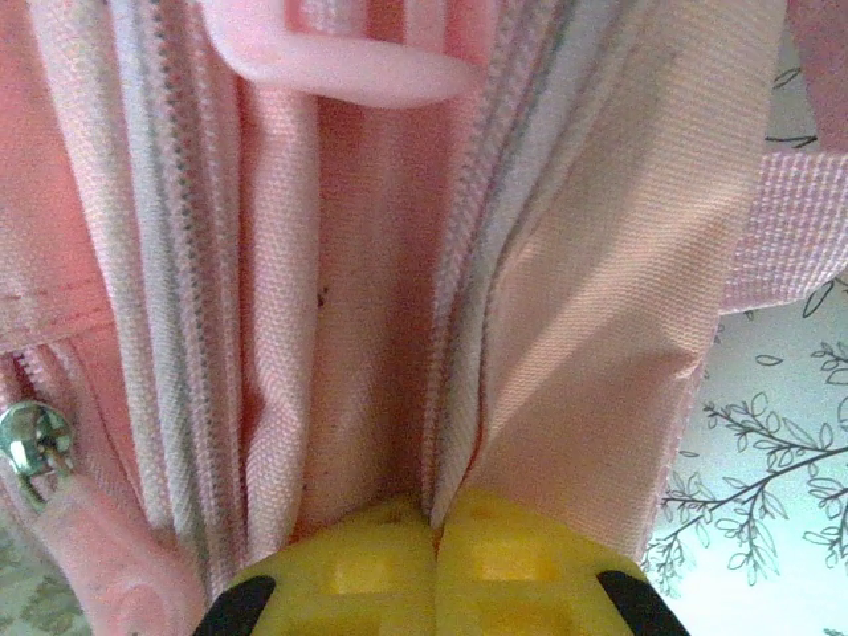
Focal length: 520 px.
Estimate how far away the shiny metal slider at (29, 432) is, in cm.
8.9
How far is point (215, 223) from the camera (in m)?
0.067
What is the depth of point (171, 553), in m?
0.085
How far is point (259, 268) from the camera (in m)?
0.068
